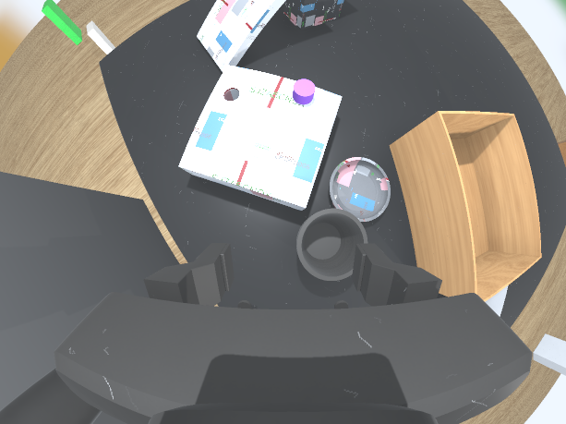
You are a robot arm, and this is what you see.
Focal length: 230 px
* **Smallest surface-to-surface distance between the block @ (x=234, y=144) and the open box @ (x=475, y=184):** 8 cm
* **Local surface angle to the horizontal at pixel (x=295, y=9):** 90°
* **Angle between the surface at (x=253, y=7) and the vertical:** 42°
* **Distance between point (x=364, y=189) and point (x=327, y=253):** 9 cm
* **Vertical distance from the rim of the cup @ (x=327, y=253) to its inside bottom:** 5 cm
